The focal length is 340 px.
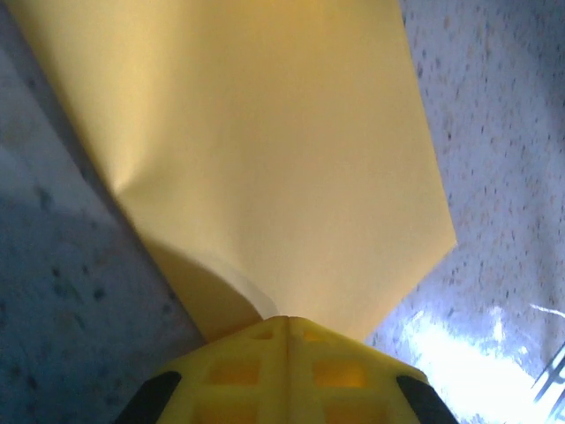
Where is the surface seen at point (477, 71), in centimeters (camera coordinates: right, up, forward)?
(7.3, 5.2, 12.7)

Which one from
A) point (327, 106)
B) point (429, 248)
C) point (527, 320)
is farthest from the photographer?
point (527, 320)

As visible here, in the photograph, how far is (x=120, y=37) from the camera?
6.4 cm

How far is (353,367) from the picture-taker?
7.0 cm

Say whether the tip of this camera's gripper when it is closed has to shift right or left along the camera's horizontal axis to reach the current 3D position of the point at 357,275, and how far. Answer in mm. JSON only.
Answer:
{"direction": "right", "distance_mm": 23}

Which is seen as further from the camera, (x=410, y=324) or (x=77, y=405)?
(x=410, y=324)

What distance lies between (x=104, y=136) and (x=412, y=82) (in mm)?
91

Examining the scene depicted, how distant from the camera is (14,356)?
6.2cm

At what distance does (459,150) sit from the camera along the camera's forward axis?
0.128 meters

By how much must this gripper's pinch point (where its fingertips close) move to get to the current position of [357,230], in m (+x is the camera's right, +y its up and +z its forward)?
(0.022, 0.028, 0.012)

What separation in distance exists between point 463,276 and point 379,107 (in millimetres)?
86

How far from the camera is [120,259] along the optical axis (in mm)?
70

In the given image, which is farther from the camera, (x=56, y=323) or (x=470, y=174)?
(x=470, y=174)

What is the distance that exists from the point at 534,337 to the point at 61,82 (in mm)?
249

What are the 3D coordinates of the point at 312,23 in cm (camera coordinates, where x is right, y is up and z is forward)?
(0.8, 4.7, 8.6)

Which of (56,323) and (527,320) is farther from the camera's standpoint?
(527,320)

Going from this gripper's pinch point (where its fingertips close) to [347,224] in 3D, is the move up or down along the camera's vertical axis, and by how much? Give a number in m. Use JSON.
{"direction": "up", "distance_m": 0.030}

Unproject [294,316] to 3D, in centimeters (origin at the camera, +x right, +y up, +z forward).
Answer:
(0.3, -2.8, 9.0)

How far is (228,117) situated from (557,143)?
7.15 inches

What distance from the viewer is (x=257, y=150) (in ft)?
0.271

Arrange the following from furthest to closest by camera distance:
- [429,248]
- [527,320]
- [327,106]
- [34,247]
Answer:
[527,320], [429,248], [327,106], [34,247]

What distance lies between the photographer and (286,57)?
0.083 meters

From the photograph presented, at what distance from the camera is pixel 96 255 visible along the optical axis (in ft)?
0.220

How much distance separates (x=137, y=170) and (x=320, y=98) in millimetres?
49

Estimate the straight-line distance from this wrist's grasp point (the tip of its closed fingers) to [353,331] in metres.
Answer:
0.028

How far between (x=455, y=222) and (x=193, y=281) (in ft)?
0.343

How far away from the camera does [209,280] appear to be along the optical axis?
8.1 centimetres
